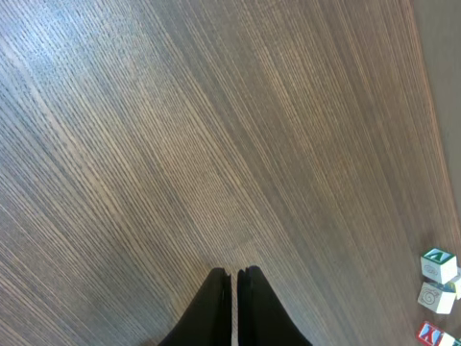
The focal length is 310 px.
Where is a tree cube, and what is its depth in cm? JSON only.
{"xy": [427, 332], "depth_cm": 43.6}
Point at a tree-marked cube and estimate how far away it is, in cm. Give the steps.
Position in the image: (439, 260)
Opposite edges: (438, 249), (438, 282)
Span in pixels = 282 - 249 = 33 px
Physical span: about 4.2 cm
Distance from the camera = focal length * physical span / span in pixels = 310 * 4.2 / 33 = 39.5 cm
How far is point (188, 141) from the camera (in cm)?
26.5
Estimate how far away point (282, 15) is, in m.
0.282
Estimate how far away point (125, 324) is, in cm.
26.7
